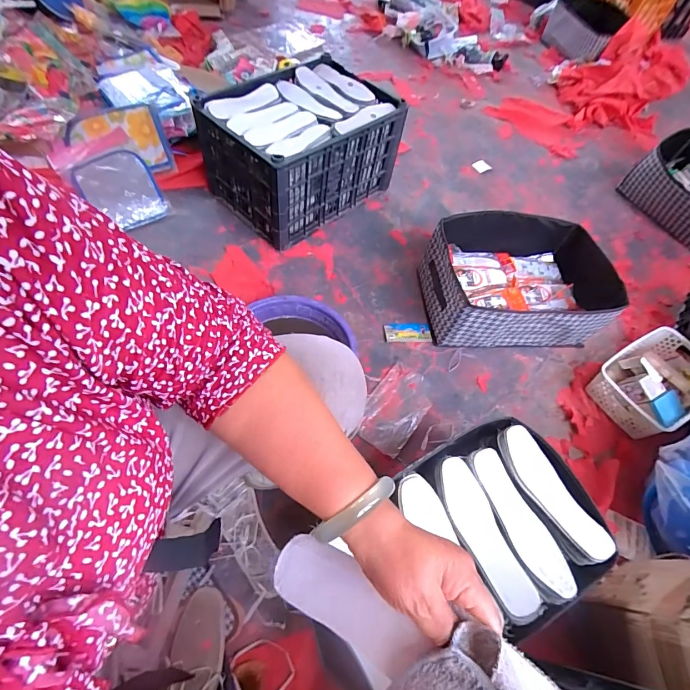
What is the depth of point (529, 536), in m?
0.62
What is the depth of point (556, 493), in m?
0.64
